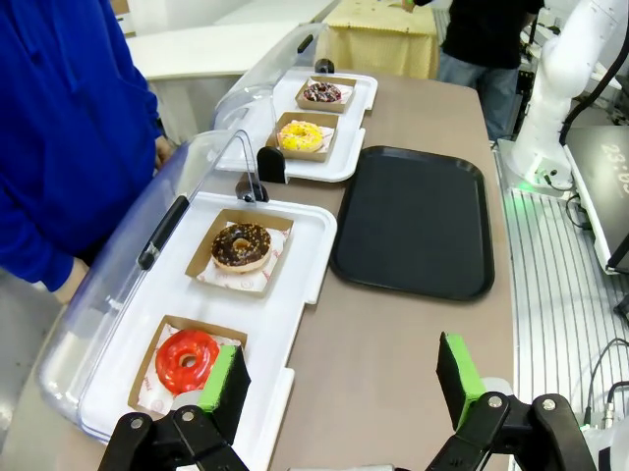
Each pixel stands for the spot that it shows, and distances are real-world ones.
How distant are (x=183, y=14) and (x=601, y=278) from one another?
7.682 feet

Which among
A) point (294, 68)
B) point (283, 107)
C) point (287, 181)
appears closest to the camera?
point (287, 181)

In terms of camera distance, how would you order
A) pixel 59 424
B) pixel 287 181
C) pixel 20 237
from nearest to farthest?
1. pixel 20 237
2. pixel 287 181
3. pixel 59 424

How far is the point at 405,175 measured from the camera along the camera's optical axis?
0.679 meters

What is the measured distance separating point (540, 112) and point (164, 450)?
0.953 m

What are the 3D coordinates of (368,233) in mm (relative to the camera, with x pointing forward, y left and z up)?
(590, -90, 13)

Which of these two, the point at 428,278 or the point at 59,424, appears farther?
the point at 59,424

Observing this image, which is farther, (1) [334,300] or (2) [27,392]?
(2) [27,392]

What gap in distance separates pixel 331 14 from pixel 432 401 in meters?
1.945

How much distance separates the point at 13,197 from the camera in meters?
0.438

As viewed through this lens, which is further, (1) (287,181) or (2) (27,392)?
(2) (27,392)

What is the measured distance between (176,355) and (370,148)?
1.785 feet

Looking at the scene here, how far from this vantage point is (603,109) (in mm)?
1417

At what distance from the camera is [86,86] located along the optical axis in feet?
1.541

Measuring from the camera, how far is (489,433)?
0.076m

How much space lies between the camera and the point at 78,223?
554mm

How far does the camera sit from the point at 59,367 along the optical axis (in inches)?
10.44

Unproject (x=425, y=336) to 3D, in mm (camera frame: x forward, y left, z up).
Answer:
(469, -154, -133)

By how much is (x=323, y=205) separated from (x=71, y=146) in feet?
1.499

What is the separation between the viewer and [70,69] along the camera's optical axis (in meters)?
0.426

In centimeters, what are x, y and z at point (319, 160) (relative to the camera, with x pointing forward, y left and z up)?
(69.6, -1.1, 16.0)

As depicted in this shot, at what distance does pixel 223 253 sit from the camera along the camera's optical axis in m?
0.533

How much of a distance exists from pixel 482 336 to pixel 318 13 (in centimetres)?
182.3
